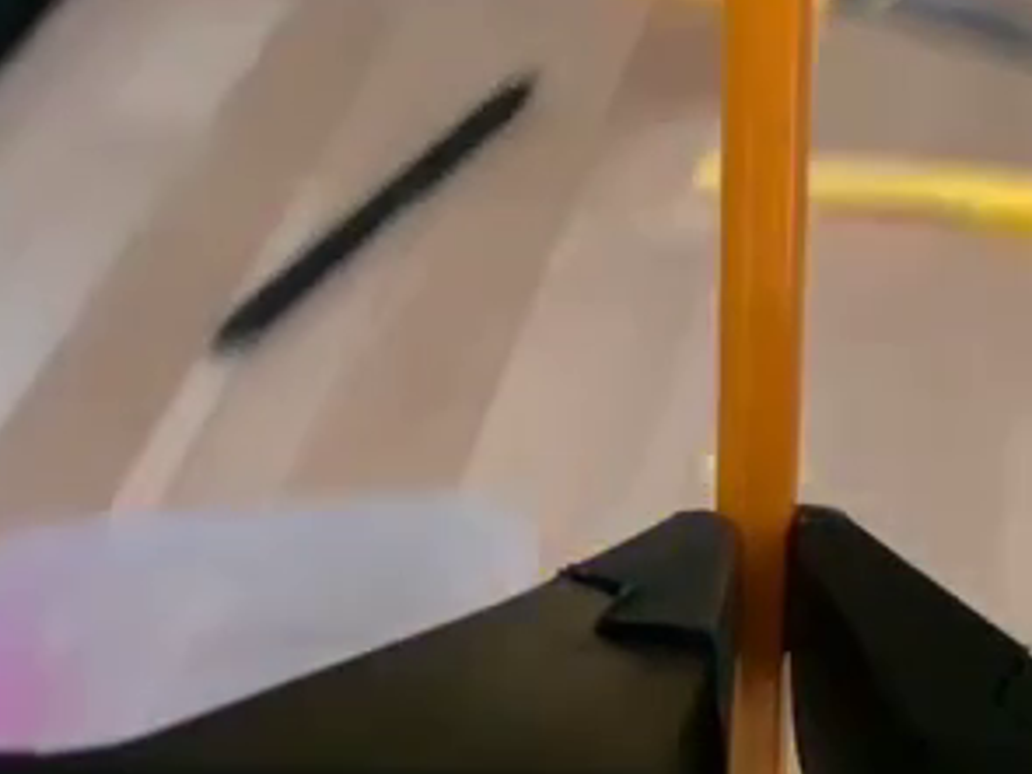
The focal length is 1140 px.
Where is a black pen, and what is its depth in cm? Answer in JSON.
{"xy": [264, 306], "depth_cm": 34.7}
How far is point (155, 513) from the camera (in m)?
0.31
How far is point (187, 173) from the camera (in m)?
0.39
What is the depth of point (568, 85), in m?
0.40
